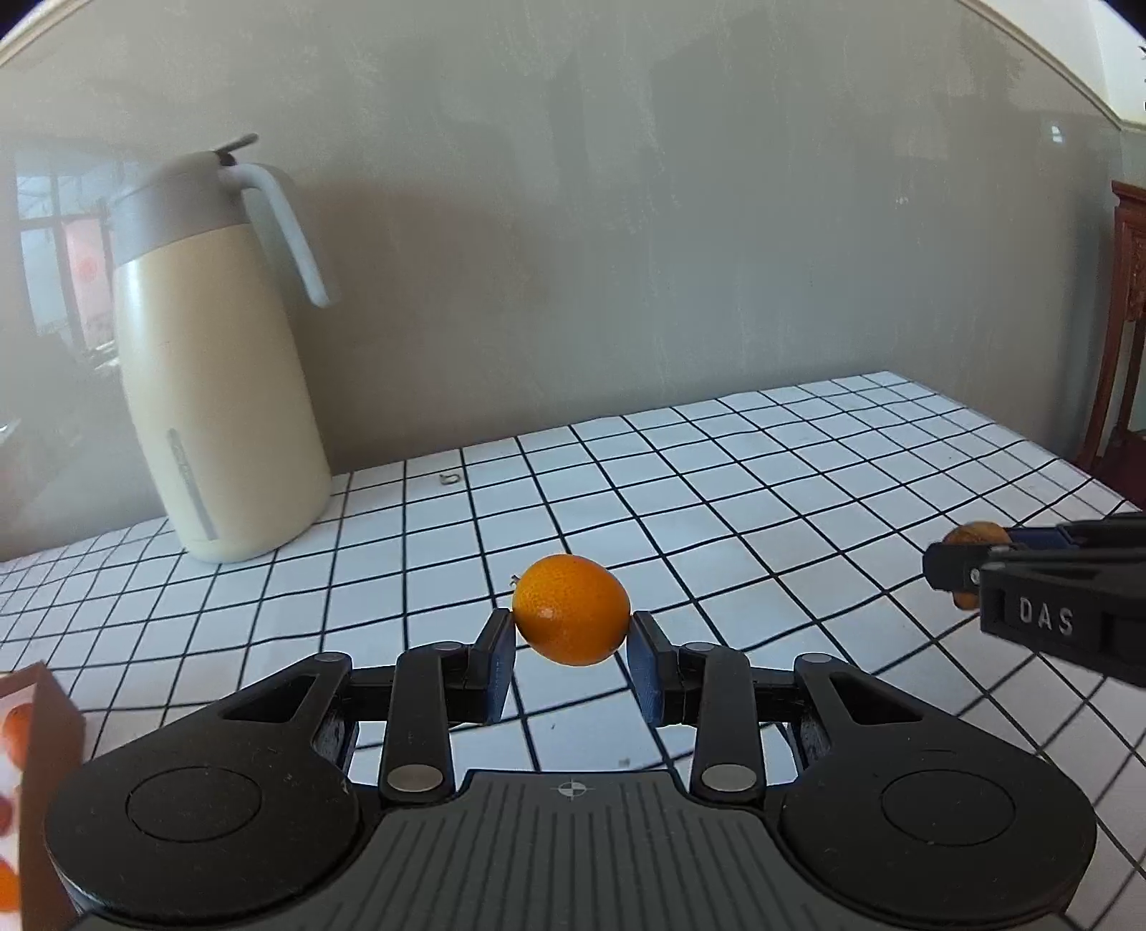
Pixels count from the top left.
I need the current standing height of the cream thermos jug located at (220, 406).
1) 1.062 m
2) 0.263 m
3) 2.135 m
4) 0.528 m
2
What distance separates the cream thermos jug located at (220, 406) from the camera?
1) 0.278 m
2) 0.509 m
1
